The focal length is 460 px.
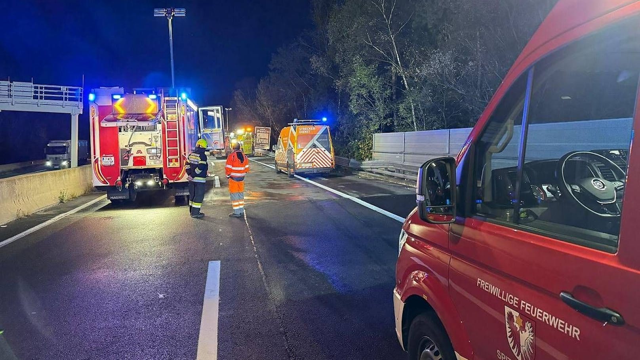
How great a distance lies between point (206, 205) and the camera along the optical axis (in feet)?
41.3

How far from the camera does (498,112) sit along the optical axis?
2.36 meters

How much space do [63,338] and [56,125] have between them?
6300cm

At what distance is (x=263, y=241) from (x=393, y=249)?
2311mm

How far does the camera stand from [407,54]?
72.5 ft

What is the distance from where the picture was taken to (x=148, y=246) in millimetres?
7918

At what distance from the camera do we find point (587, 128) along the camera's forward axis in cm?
304

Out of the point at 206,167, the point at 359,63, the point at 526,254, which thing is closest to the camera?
the point at 526,254

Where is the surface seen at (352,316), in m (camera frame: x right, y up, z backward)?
(0.33, -1.40, -4.66)

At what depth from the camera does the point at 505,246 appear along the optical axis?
2051 mm

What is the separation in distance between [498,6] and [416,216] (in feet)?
44.2

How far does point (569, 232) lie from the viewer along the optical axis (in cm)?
185

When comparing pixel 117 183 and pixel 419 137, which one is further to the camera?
pixel 419 137

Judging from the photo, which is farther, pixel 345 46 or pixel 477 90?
pixel 345 46

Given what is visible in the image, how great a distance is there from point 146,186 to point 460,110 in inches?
562

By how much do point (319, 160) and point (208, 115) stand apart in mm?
7364

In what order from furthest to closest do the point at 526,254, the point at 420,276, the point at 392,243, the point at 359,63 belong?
1. the point at 359,63
2. the point at 392,243
3. the point at 420,276
4. the point at 526,254

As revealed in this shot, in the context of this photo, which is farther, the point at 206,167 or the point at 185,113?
the point at 185,113

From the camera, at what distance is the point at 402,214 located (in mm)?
10312

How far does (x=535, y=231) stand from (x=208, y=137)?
24.0 metres

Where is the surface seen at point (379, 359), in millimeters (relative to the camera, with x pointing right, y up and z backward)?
(492, -1482, -3764)

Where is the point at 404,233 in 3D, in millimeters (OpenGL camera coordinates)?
(597, -380, -3217)

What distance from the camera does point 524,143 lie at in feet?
7.01
